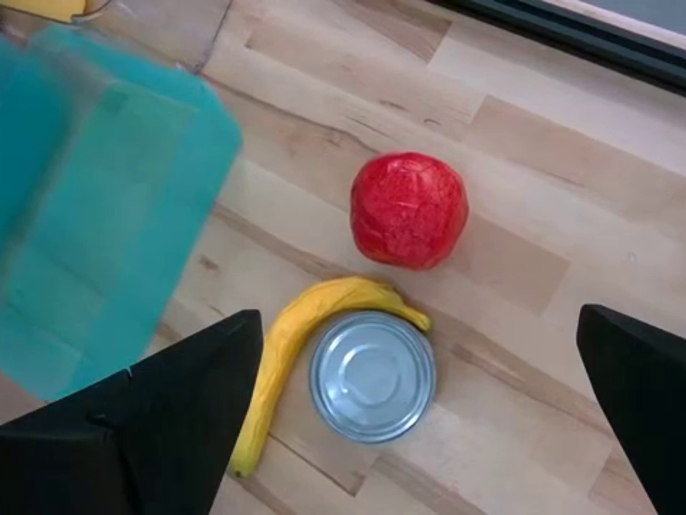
TCP lateral offset to the banana at (x=343, y=293): Left by 4 centimetres.
lateral correction for the teal container at (x=57, y=322): Left.
gripper move to the can (L/R, U/D, F/B): Left by 2 centimetres, down by 12 centimetres, forward by 17 centimetres.
TCP approach offset of the red ball-shaped fruit: 17 centimetres.
the teal container at (x=57, y=322) forward offset from fingertips along the gripper's pointing direction: 27 centimetres.
